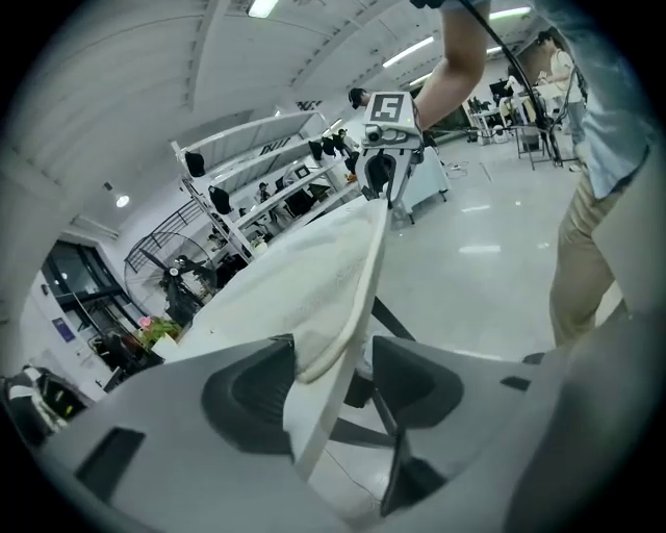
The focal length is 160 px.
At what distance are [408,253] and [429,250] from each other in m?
0.184

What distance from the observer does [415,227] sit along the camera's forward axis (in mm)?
1527

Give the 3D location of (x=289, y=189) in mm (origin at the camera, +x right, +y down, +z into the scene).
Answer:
(-448, -764, 1539)

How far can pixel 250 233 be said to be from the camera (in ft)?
8.372

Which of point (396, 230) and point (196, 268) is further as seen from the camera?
point (396, 230)

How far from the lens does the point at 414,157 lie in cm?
22.7

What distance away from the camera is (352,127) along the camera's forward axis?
4.464 m

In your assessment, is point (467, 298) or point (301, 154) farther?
point (301, 154)

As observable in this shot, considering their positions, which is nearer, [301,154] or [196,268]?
[196,268]

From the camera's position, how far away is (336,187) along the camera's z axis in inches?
105.08

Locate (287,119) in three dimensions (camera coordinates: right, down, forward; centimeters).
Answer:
(-56.5, -181.5, 153.7)

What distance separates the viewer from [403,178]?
218mm

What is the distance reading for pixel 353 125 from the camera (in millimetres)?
4400

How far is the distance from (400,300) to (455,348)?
0.473 m

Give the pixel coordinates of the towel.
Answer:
(302, 281)

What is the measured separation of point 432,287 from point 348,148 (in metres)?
2.219

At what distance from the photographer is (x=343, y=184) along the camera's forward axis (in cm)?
261.0

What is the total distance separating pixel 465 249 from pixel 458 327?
0.639 m
